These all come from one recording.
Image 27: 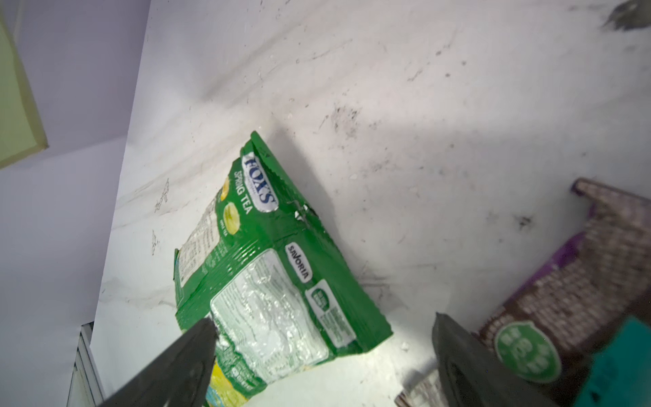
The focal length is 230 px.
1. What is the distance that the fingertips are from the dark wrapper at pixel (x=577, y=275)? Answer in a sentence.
The distance from the fingertips to the dark wrapper at pixel (x=577, y=275) is 3.6 inches.
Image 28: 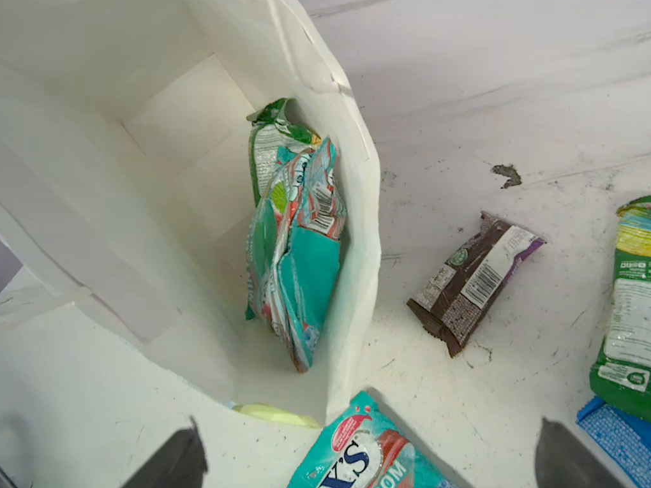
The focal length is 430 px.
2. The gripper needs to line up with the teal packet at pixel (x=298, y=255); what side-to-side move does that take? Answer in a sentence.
In the left-right direction, the teal packet at pixel (x=298, y=255) is displaced from the claw by 1.4 inches to the left.
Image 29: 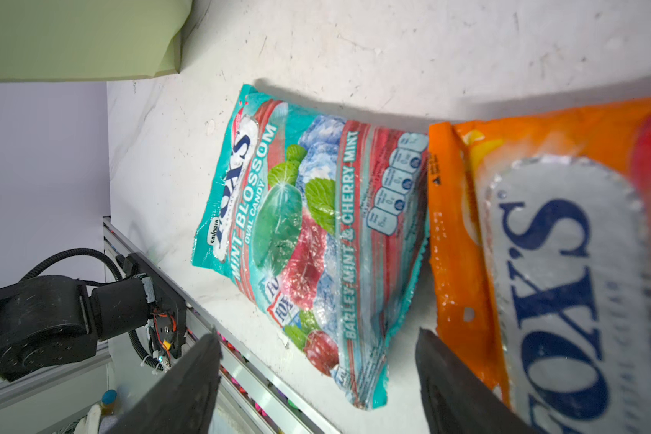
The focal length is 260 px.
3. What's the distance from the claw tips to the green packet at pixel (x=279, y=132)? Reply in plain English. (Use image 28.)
Straight-line range from the fingertips to the green packet at pixel (x=279, y=132): 11.2 inches.
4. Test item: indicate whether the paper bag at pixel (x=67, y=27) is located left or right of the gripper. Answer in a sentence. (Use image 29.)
Aligning the TCP with the paper bag at pixel (x=67, y=27) requires a shift to the left.
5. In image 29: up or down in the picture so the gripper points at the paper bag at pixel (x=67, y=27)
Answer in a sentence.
To point straight at the paper bag at pixel (x=67, y=27), the robot's hand shifts in its camera picture up.
